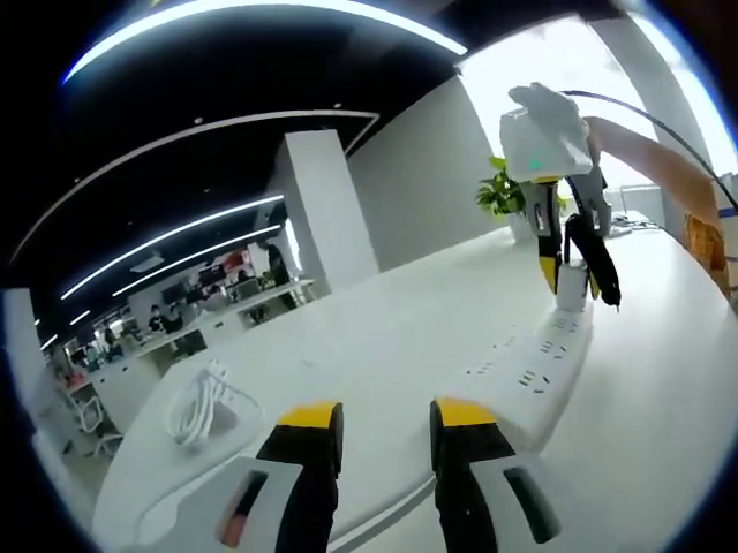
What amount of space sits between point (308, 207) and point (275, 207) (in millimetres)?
2709

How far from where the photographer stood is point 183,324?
6.661 feet

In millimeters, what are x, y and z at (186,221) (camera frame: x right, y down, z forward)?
(-3420, -1229, 3167)

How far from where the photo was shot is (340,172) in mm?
2724

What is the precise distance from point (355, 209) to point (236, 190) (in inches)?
87.83

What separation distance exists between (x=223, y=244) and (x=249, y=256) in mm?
646

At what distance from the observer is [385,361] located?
308mm

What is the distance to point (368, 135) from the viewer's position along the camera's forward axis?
3.113 meters

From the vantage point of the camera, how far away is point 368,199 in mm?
3692

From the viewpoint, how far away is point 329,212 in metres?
2.659

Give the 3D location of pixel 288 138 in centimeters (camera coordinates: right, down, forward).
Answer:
(-106.7, -178.5, 230.4)

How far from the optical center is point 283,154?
8.130 ft

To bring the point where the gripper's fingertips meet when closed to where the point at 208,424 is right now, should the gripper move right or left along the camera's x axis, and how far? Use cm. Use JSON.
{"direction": "left", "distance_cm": 19.9}

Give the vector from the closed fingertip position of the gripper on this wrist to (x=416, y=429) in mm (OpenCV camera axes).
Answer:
(32, 62, 51)

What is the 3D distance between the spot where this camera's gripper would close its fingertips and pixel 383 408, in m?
0.110

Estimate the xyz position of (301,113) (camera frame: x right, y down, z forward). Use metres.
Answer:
(-0.886, -2.007, 2.108)

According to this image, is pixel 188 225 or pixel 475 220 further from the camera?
pixel 188 225

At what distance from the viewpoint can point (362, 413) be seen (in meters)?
0.216

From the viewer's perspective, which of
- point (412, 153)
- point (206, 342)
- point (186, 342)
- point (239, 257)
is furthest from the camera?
point (239, 257)

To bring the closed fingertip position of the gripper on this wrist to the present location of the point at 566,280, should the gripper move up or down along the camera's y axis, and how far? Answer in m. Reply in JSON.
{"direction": "up", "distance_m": 0.062}

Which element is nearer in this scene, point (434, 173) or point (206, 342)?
point (206, 342)

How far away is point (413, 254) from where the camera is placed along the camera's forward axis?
11.164 feet

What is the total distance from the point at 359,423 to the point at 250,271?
16.486 feet

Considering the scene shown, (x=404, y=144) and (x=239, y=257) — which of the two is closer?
(x=404, y=144)

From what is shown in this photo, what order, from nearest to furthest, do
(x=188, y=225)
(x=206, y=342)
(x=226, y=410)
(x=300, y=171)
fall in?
1. (x=226, y=410)
2. (x=206, y=342)
3. (x=300, y=171)
4. (x=188, y=225)

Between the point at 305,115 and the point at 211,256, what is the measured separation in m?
3.390

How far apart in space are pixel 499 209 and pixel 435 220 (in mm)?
2103
